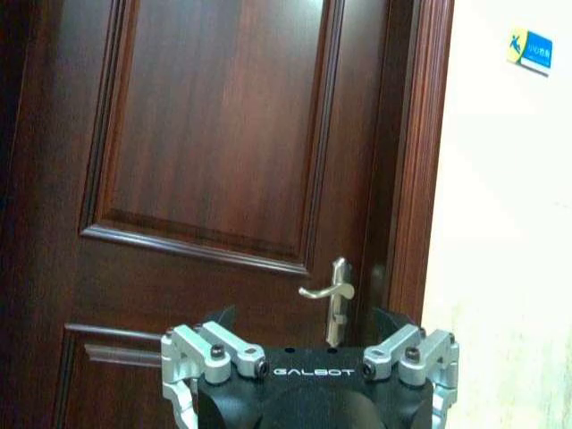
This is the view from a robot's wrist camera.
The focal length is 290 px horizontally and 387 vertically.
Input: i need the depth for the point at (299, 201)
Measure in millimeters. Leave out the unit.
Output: 618
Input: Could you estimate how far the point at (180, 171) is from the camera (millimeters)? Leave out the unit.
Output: 568
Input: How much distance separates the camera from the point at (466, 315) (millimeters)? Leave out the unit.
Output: 589
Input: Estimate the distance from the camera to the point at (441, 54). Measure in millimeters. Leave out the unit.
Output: 562
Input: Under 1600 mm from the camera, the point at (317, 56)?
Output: yep
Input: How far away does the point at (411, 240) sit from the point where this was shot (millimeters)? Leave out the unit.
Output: 547
